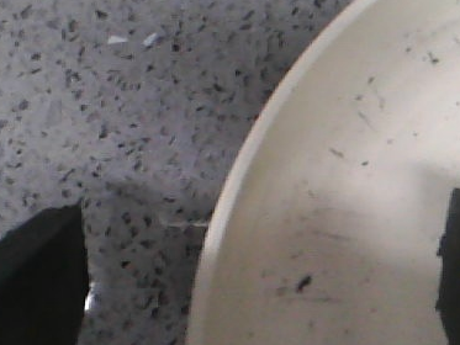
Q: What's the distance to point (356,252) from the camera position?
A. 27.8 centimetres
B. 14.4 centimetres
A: B. 14.4 centimetres
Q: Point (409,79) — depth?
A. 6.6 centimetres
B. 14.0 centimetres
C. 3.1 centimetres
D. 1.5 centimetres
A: B. 14.0 centimetres
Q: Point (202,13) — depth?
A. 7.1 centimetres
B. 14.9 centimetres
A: B. 14.9 centimetres
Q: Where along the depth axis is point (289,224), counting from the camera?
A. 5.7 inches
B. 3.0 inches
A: A. 5.7 inches
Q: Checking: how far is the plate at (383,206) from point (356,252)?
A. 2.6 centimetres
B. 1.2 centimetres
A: B. 1.2 centimetres
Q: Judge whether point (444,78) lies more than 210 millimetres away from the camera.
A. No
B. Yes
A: A. No
